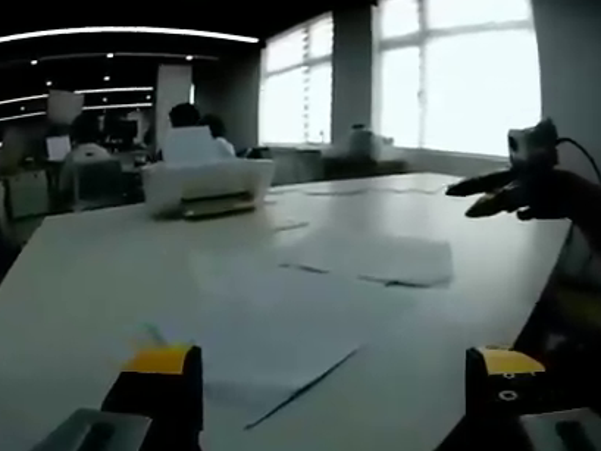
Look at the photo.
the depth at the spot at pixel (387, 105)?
approx. 110.6 in

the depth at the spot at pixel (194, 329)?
approx. 13.2 in

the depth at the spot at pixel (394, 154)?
approx. 106.7 in

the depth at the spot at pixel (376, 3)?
approx. 102.9 in

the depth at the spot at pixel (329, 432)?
approx. 7.9 in

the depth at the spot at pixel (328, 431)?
approx. 8.0 in

